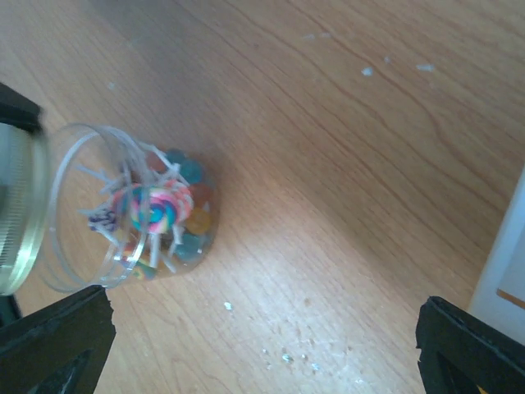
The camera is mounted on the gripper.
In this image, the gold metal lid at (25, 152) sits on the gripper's left.
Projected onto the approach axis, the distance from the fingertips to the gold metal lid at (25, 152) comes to 4.6 cm.
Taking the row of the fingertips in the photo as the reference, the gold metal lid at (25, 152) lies above it.
